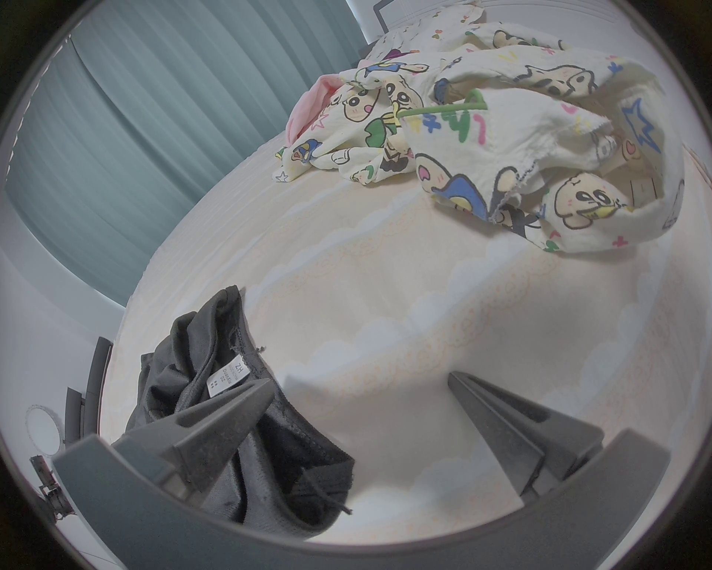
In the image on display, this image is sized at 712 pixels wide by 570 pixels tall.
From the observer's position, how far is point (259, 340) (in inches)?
4.69

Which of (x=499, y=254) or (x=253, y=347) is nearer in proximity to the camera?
(x=499, y=254)

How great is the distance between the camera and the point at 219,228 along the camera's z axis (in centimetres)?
29.2

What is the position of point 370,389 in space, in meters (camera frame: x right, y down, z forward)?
(0.007, 0.046, 0.079)

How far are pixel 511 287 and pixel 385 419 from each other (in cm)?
8.2

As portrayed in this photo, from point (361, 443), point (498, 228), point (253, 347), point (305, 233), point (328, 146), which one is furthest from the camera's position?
point (328, 146)

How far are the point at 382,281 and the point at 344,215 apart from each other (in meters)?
0.074

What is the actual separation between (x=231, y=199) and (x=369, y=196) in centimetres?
39.0

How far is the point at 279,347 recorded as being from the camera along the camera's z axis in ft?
0.361

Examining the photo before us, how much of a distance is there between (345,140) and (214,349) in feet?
0.703

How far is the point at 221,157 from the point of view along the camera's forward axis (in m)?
0.994

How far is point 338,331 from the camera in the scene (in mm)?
100

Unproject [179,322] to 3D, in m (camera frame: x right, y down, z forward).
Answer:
(-0.162, 0.034, 0.136)

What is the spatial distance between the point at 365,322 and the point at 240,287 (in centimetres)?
12.9

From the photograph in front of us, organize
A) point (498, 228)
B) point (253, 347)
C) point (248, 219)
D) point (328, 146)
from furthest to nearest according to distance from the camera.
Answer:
point (248, 219) > point (328, 146) > point (253, 347) > point (498, 228)

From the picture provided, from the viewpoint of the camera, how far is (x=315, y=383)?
0.296 feet

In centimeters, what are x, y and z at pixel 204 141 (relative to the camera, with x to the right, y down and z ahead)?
(-99.5, -94.2, 86.6)

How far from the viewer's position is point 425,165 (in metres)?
0.079

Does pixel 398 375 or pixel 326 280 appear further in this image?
pixel 326 280

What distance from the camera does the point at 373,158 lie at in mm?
156

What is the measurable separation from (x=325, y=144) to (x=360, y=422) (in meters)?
0.245

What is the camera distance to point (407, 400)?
7.1cm

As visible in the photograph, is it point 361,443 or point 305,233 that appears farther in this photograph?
point 305,233
